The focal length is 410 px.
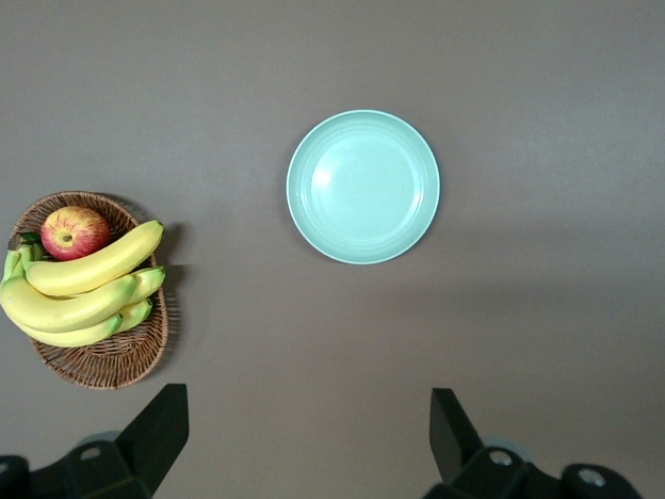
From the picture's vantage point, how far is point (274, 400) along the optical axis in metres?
0.608

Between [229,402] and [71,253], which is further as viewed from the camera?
[229,402]

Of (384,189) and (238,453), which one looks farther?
(238,453)

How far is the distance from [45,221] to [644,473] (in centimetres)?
90.1

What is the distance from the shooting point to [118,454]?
104mm

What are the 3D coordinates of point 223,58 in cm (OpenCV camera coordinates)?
(-14.4, -25.2, 54.5)

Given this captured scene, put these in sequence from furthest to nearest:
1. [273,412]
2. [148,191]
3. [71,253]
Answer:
[273,412]
[148,191]
[71,253]

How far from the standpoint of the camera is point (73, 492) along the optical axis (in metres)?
0.090

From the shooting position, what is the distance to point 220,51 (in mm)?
544

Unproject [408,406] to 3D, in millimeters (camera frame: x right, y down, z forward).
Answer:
(112, 231, 601)

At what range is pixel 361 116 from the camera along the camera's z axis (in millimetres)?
531

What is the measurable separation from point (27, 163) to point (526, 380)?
30.26 inches

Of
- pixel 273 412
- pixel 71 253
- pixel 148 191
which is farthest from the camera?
pixel 273 412

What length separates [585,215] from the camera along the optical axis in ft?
1.818

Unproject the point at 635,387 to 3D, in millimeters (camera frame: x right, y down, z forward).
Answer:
(436, 199, 583)

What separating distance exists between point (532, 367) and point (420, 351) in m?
0.163

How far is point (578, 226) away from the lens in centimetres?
55.6

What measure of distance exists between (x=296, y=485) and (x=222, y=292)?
0.320 m

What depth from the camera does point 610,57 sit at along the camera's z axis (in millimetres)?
527

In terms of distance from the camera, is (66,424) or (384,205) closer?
(384,205)

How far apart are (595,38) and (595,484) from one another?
0.607 meters

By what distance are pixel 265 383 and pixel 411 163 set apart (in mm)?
375

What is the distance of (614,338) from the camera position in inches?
22.63
